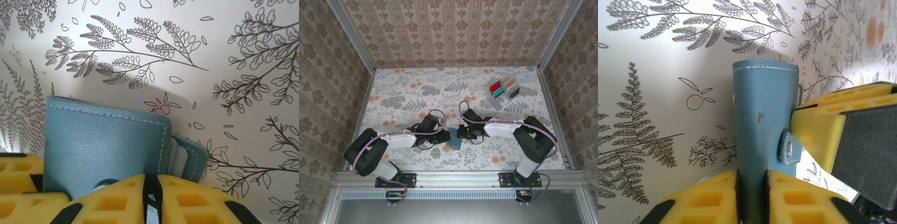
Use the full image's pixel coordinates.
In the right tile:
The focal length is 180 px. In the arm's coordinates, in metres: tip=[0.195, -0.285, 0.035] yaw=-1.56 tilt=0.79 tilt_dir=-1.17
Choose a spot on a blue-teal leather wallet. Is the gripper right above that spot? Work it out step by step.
Blue-teal leather wallet: pixel (761, 112)
Where the gripper would land: (727, 164)
Gap right in the image ~ -0.002 m
Gap up in the image ~ 0.036 m
Image right, in the arm's axes = (cos(yaw), sin(yaw)) = (cos(-1.56), sin(-1.56)) = (0.011, -1.000)
Image up, in the arm's axes = (-sin(yaw), cos(yaw)) = (1.000, 0.011)
Move = gap right * image right + gap up * image up = -0.002 * (0.011, -1.000) + 0.036 * (1.000, 0.011) = (0.036, 0.002) m
New position = tip + move = (0.195, -0.285) + (0.036, 0.002) = (0.231, -0.283) m
Length of the move = sqrt(0.036**2 + 0.002**2) = 0.036 m
Lined up (within 0.02 m)? 0.036 >= 0.02, so no
